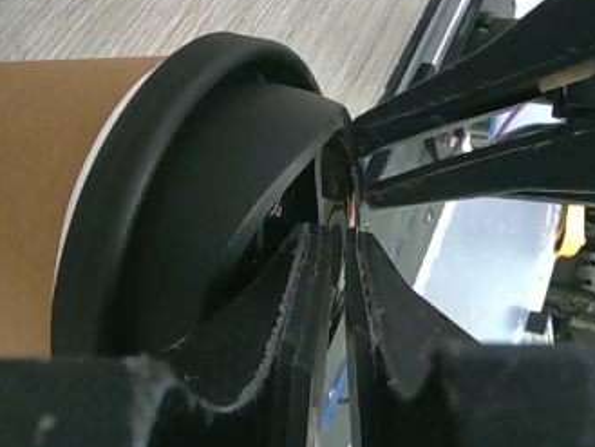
the black lid near (172, 203) sideways correction (cm; use signs: + is right) = -2.4
the black lid near (172, 203) depth value (cm) = 11.3
